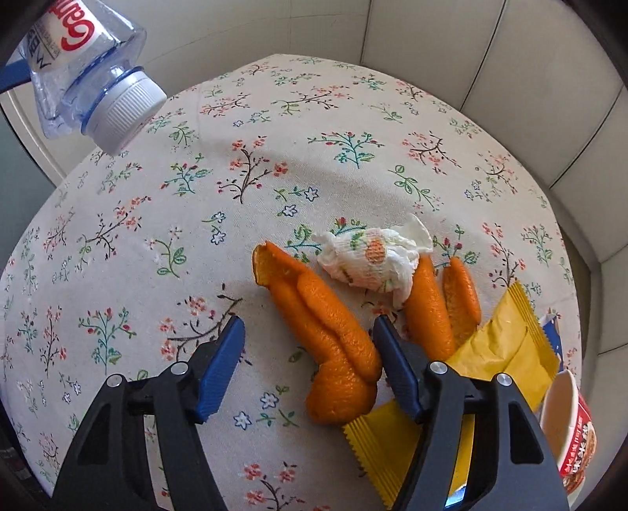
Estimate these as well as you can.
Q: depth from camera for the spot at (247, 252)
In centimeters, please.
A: 13.6 centimeters
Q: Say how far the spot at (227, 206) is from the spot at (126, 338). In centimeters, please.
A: 10.7 centimeters
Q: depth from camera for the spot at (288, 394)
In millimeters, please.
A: 106 millimeters
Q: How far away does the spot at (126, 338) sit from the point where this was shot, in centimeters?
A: 11.0 centimeters
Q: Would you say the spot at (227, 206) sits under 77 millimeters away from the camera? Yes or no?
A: No
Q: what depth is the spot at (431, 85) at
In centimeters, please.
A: 55.6 centimeters
